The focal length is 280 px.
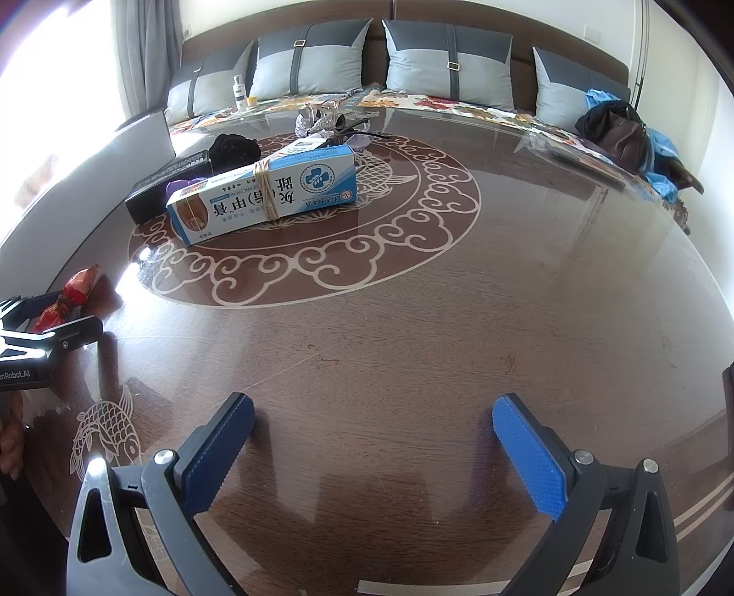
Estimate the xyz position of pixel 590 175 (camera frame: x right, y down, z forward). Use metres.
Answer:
(0.345, -0.220, 0.304)

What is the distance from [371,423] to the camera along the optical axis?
0.11 m

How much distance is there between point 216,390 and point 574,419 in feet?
0.57

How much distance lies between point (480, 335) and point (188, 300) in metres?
0.17

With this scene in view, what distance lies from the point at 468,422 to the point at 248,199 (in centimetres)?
18.9

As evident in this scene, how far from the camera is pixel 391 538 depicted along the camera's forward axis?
8.0cm

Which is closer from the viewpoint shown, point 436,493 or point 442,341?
point 436,493

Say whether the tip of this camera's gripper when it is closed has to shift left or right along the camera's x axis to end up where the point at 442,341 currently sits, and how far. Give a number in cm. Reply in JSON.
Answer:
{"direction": "right", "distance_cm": 3.2}

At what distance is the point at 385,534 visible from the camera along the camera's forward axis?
0.08m

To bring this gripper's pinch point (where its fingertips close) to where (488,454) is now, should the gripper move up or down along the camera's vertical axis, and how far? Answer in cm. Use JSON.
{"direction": "down", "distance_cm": 2.1}

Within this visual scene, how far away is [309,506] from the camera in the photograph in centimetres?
8.8

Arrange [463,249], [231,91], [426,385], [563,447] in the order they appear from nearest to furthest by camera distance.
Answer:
[563,447] → [426,385] → [463,249] → [231,91]

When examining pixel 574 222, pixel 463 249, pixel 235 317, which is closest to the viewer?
pixel 235 317

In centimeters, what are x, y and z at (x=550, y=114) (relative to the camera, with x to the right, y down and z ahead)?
(77.2, -86.8, 80.5)

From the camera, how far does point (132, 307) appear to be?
0.478 ft

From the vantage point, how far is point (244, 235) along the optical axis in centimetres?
18.5

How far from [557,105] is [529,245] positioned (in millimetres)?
1248

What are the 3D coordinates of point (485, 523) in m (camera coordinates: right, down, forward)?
(0.044, 0.082, 0.081)

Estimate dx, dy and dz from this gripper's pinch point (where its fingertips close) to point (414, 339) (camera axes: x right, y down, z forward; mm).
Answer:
(19, -25, 4)

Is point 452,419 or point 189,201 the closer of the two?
point 452,419

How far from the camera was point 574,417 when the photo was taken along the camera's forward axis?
104 millimetres

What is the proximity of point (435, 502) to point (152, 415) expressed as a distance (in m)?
0.14

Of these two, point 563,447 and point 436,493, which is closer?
point 563,447

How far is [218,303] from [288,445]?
0.305ft

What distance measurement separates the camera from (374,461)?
0.10 metres

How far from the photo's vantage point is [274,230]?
0.613ft

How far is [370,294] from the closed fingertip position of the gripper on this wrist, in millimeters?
52
